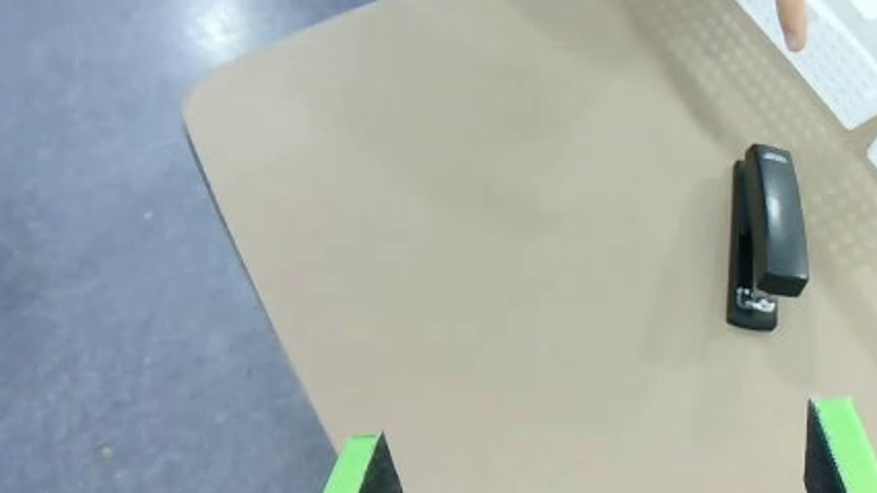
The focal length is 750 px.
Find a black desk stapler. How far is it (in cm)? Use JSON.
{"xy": [768, 229], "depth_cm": 42.9}
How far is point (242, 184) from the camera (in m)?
0.45
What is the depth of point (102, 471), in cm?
113.5
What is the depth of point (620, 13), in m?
0.56
